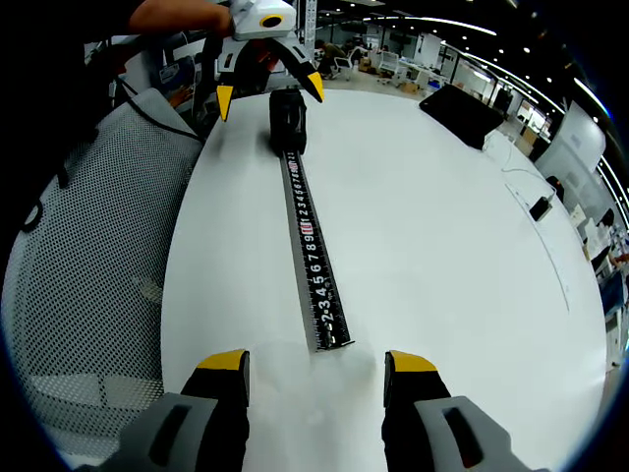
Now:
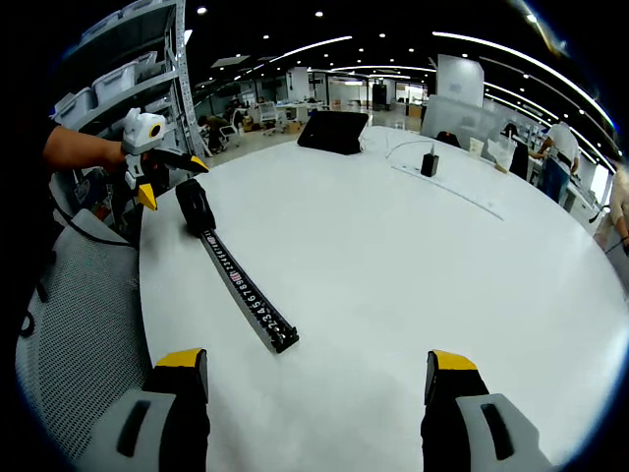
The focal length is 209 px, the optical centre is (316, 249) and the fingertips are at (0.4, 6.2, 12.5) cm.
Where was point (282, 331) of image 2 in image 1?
[334, 333]
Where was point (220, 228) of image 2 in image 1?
[308, 156]
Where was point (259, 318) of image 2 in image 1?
[315, 301]
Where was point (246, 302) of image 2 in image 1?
[307, 270]
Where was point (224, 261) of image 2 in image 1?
[300, 200]
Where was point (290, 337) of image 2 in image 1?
[340, 344]
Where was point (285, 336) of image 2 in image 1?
[335, 341]
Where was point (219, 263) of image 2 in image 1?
[293, 199]
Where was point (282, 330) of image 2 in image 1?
[335, 332]
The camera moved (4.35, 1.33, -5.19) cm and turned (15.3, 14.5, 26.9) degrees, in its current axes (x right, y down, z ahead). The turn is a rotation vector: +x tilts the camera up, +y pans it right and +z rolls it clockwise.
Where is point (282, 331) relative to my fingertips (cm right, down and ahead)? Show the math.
Same point in image 1: (334, 333)
Lens distortion: small
Corrected for the turn = (334, 333) rotated by (-15.3, -14.5, -26.9) degrees = (337, 396)
Disparity in y = 396 − 331 = 65 px
Pixels from centre = 396 − 249 = 147 px
Depth = (focal length × move down − pixels from centre × move ahead) ÷ disparity = (209 × 1.33 − 147 × (-5.19)) ÷ 65 = (277.97 − (-762.93)) ÷ 65 = 1040.9 ÷ 65 = 16.0 cm
Right of the camera ≈ -2.8 cm
Down from the camera ≈ 6.7 cm
Offset = (right, down, depth) − fingertips = (-2.8, 6.7, 16.0) − (0.4, 6.2, 12.5) = (-3.2, 0.5, 3.5) cm
Would the fingertips close on that exact spot? no
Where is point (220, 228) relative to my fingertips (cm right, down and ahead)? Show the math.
Same point in image 1: (308, 156)
Lens distortion: too large to triangulate
Depth by eye ≈ 31.3 cm
Right of the camera ≈ -15.5 cm
Down from the camera ≈ -3.5 cm
Offset = (right, down, depth) − fingertips = (-15.5, -3.5, 31.3) − (0.4, 6.2, 12.5) = (-15.9, -9.7, 18.8) cm
Would the fingertips close on that exact spot? no
